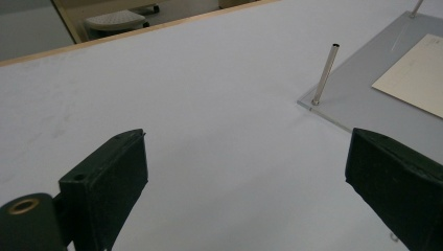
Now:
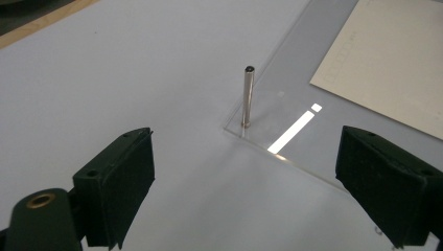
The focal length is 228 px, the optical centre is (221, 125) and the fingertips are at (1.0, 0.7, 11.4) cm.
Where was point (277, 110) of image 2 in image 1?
[342, 99]
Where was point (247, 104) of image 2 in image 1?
[321, 85]
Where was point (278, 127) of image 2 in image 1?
[342, 109]
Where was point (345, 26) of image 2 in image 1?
[405, 56]
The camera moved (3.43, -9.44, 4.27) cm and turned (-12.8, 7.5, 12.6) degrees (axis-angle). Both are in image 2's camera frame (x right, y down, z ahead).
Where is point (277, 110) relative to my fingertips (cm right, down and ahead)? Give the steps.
Same point in image 1: (342, 99)
Lens distortion: small
Corrected for the turn = (342, 99) rotated by (12.8, -7.5, -12.6) degrees = (298, 25)
Parallax in y = 25 - 110 = -85 px
Pixels from centre = 25 - 125 = -100 px
Depth = (focal length · move down - pixels from centre · move ahead) / parallax = (228 · (-9.44) - (-100) · 4.27) / (-85) = (-2152.32 - (-427)) / (-85) = -1725.32 / (-85) = 20.3 cm
Right of the camera = (x - centre x) · depth / focal length = (277 - 221) · 20.3 / 228 = 5.0 cm
Down from the camera = (y - centre y) · depth / focal length = (110 - 125) · 20.3 / 228 = -1.3 cm
From the fingertips = (right, down, depth) - fingertips = (5.0, -1.3, 20.3) - (1.0, 0.7, 11.4) = (4.0, -2.0, 8.9) cm
Between the fingers? no
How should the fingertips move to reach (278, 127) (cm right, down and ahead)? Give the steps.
Same point in image 1: (342, 109)
Lens distortion: small
Corrected for the turn = (342, 109) rotated by (12.8, -7.5, -12.6) degrees = (300, 36)
Parallax in y = 36 - 127 = -91 px
Pixels from centre = 36 - 125 = -89 px
Depth = (focal length · move down - pixels from centre · move ahead) / parallax = (228 · (-9.44) - (-89) · 4.27) / (-91) = (-2152.32 - (-380.03)) / (-91) = -1772.29 / (-91) = 19.5 cm
Right of the camera = (x - centre x) · depth / focal length = (278 - 221) · 19.5 / 228 = 4.9 cm
Down from the camera = (y - centre y) · depth / focal length = (127 - 125) · 19.5 / 228 = 0.2 cm
From the fingertips = (right, down, depth) - fingertips = (4.9, 0.2, 19.5) - (1.0, 0.7, 11.4) = (3.9, -0.5, 8.1) cm
Between the fingers? no
